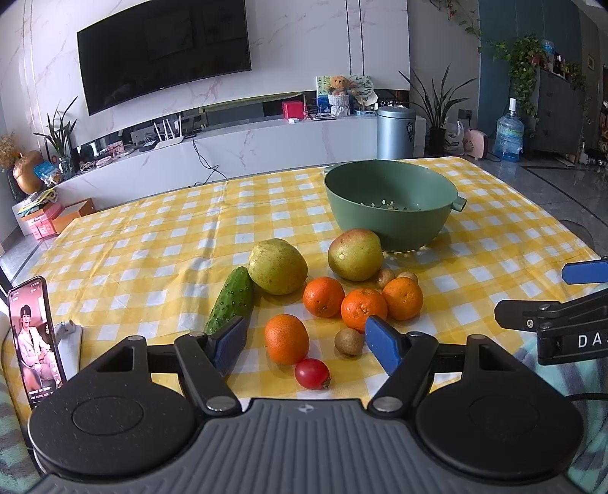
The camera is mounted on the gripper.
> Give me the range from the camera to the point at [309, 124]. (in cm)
164.9cm
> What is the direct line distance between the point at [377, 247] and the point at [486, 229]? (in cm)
24.8cm
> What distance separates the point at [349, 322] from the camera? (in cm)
26.0cm
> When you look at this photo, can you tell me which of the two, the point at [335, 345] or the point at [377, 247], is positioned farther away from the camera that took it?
the point at [377, 247]
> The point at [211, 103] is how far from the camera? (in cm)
165.0cm
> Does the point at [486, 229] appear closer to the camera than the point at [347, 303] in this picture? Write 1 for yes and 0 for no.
0
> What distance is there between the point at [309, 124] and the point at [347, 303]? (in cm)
162.6cm
